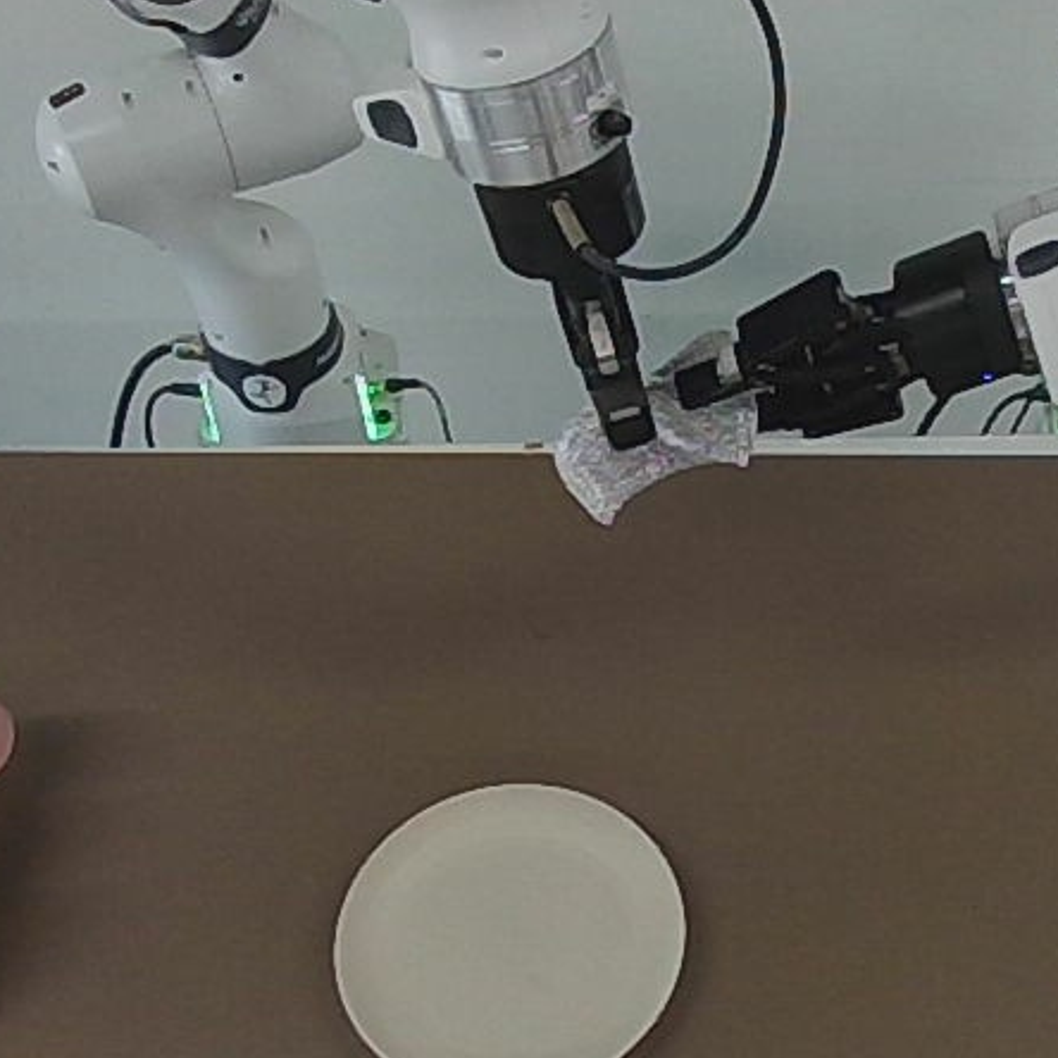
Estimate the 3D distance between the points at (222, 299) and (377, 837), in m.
0.507
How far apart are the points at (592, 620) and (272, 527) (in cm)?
28.0
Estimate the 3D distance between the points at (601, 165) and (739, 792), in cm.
49.0
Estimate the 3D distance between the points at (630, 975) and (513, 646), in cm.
29.8
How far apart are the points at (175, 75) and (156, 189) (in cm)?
8.2
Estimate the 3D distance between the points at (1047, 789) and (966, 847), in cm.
7.9
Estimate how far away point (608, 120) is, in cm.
63.4
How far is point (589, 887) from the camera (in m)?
0.989
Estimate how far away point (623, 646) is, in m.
1.123
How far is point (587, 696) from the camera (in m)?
1.095
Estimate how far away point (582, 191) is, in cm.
65.4
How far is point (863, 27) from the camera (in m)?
1.599
